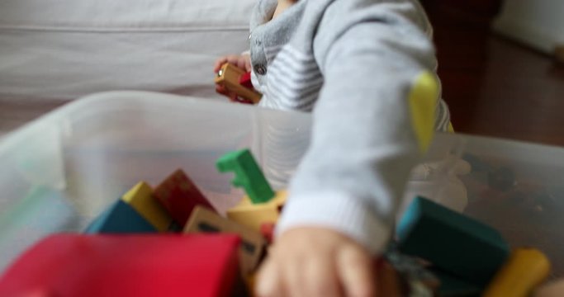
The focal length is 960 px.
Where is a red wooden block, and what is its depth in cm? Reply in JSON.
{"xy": [180, 196], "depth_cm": 61.5}
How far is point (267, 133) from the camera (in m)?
0.683
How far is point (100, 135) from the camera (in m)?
0.668
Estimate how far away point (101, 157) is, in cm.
66.8
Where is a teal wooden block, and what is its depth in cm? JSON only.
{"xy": [452, 242], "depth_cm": 56.3}
